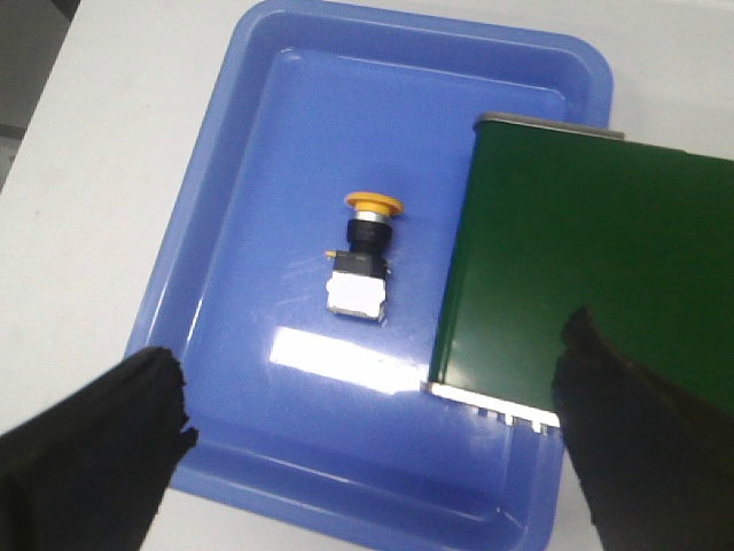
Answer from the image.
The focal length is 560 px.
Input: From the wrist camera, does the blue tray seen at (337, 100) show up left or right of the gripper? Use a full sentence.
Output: Relative to my fingers, the blue tray seen at (337, 100) is on my left.
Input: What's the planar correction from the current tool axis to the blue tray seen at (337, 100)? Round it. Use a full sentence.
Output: Aligning the claw with the blue tray seen at (337, 100) in the gripper's frame takes 2 centimeters to the left and 3 centimeters up.
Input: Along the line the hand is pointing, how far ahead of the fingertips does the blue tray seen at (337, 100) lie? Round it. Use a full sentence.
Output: Measured along the approach axis, the fingertips are short of the blue tray seen at (337, 100) by 32 centimeters.
